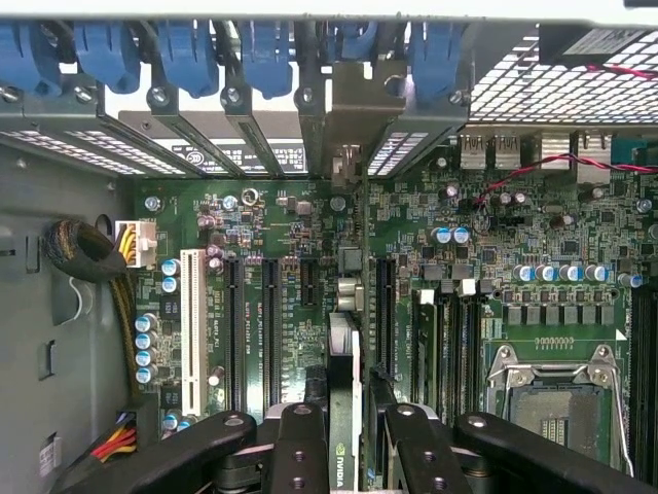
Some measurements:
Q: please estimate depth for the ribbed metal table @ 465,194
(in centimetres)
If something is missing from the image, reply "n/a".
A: n/a
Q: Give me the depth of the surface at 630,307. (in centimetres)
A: 22.5
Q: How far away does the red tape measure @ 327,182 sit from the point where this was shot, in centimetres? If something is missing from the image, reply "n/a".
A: n/a
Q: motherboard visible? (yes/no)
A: yes
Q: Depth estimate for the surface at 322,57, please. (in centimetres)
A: 10.8
